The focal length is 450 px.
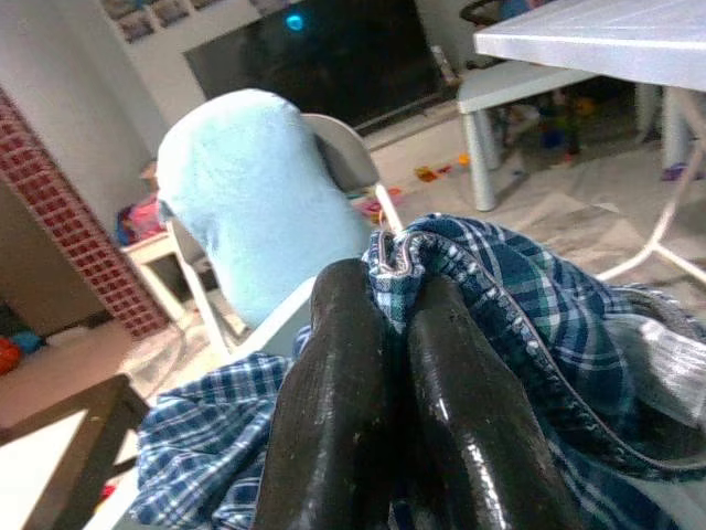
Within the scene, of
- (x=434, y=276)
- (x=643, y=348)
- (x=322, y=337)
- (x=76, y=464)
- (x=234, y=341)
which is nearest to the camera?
(x=322, y=337)

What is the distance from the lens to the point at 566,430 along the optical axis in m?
0.097

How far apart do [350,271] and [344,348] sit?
0.022 m

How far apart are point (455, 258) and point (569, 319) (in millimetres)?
34

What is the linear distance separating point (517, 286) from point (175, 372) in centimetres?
173.9

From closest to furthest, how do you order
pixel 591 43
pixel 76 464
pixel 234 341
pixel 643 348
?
pixel 643 348, pixel 591 43, pixel 76 464, pixel 234 341

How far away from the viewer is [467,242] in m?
0.099

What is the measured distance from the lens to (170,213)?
2.783ft

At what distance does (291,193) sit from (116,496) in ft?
1.953

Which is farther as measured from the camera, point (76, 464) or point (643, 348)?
point (76, 464)

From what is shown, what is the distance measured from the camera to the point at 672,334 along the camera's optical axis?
119 millimetres

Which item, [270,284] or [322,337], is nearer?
[322,337]

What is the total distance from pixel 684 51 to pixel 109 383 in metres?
1.040

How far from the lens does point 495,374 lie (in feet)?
0.204

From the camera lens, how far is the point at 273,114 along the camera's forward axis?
81.4cm

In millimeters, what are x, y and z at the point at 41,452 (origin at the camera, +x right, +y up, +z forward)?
(-561, -341, 793)

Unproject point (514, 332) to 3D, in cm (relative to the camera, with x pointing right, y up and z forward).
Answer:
(3.4, -1.5, 9.5)

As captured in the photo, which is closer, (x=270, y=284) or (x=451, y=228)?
(x=451, y=228)

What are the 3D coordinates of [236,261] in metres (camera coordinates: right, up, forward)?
(-0.218, 0.001, 0.817)

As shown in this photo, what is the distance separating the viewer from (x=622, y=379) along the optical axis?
0.107 m

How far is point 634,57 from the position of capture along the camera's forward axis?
50.2 centimetres

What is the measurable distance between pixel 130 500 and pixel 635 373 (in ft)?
0.991

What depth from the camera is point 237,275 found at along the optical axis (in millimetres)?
818
